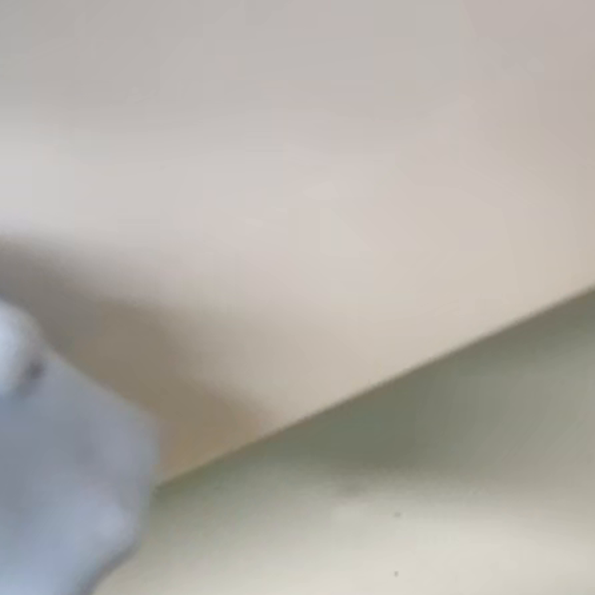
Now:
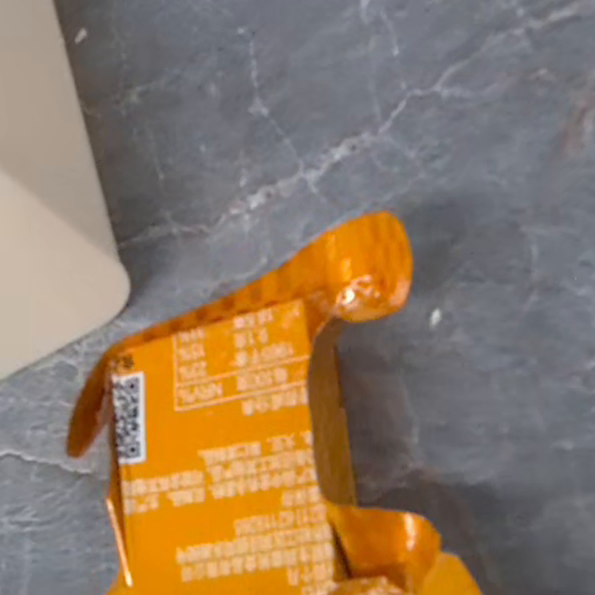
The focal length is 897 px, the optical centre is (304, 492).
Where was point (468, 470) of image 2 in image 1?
out of view
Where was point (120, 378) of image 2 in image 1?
out of view
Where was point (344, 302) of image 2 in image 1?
out of view
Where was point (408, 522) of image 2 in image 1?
out of view
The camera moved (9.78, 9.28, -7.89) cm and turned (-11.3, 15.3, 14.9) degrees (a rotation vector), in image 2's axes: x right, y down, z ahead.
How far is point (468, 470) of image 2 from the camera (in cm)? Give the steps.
In image 1: out of view, so can't triangulate
Depth ≈ 13.1 cm
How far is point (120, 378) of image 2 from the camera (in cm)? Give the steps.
In image 1: out of view, so can't triangulate
Depth ≈ 13.7 cm
